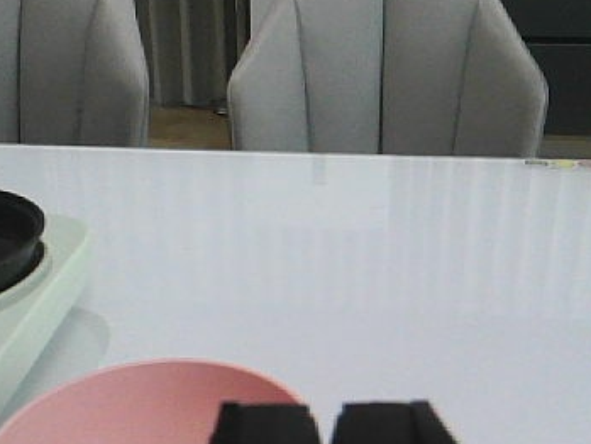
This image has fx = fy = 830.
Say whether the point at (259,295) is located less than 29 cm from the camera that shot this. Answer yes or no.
no
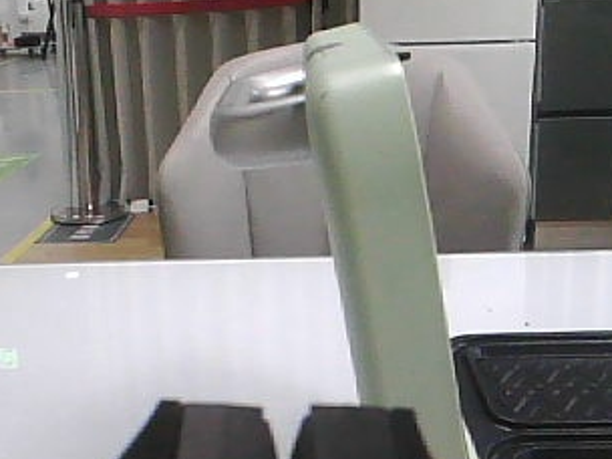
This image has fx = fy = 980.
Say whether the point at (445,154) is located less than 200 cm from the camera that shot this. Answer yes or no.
yes
